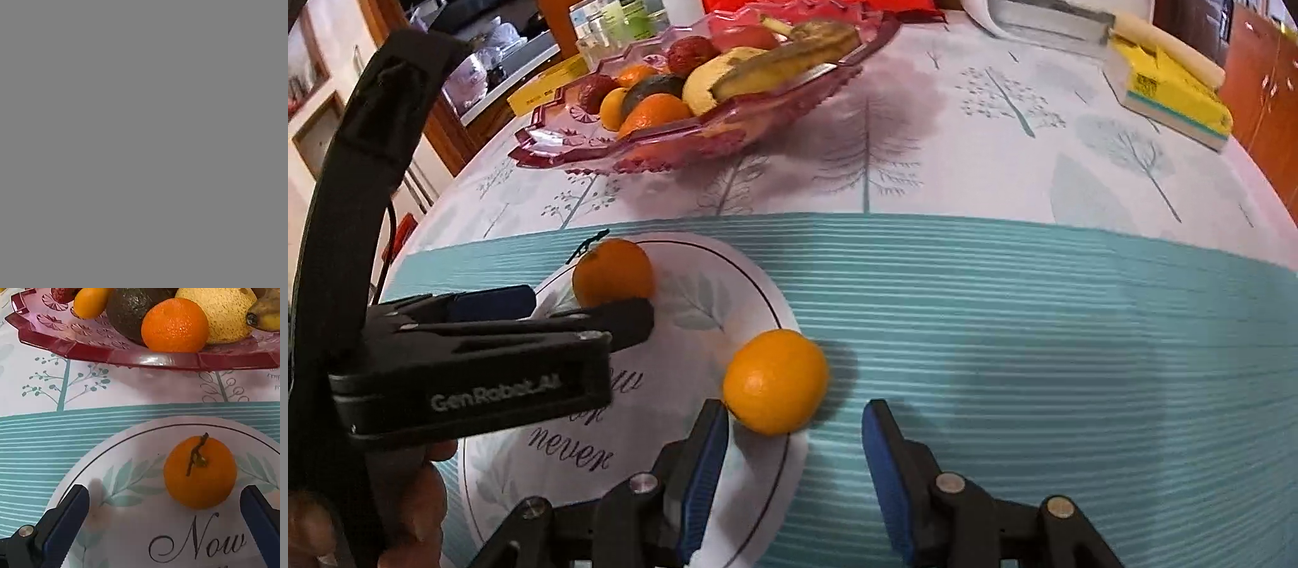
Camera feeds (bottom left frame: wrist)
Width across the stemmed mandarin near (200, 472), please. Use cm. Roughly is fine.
Approx. 4 centimetres.

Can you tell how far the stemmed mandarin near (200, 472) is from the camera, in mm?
Approx. 99 millimetres.

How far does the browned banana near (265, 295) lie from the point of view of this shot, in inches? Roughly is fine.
Approx. 5 inches.

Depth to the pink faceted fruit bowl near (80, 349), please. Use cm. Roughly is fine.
Approx. 8 centimetres.

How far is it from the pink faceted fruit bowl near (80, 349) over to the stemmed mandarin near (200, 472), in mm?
Approx. 79 millimetres.

